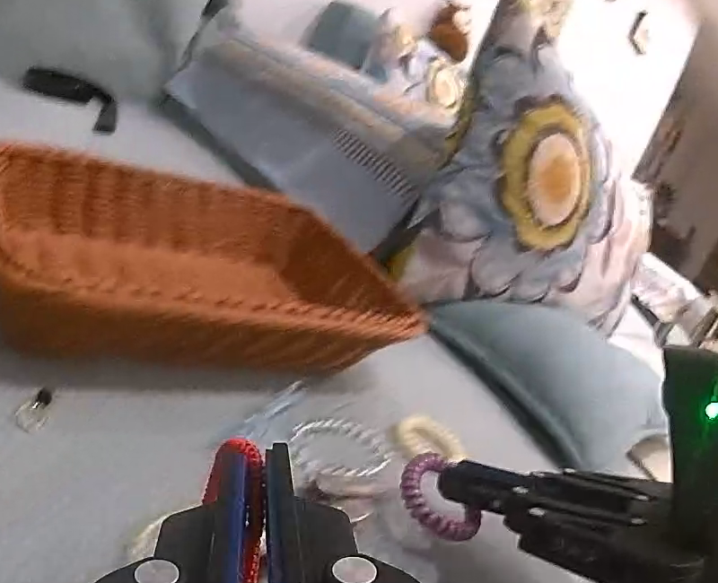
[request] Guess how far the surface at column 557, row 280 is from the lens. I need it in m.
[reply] 0.678 meters.
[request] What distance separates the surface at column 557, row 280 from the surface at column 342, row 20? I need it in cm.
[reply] 110.5 centimeters.
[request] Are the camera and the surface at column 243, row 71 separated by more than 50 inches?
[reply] No.
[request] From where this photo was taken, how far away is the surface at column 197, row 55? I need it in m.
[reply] 1.090 meters.
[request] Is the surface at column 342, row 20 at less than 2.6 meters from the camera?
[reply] Yes.
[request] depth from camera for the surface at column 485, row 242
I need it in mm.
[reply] 598 millimeters.
